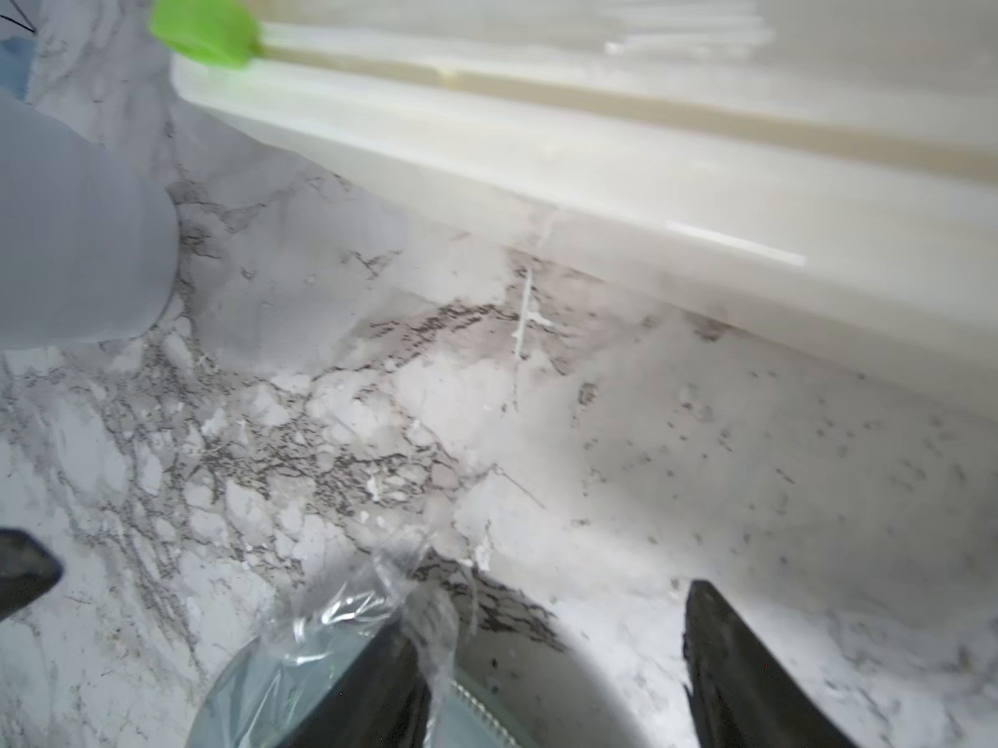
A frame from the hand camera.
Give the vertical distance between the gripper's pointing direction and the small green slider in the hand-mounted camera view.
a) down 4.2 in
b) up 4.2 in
b
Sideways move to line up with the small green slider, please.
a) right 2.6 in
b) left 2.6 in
b
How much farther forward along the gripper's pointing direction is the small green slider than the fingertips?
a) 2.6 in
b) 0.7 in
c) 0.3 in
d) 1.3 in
d
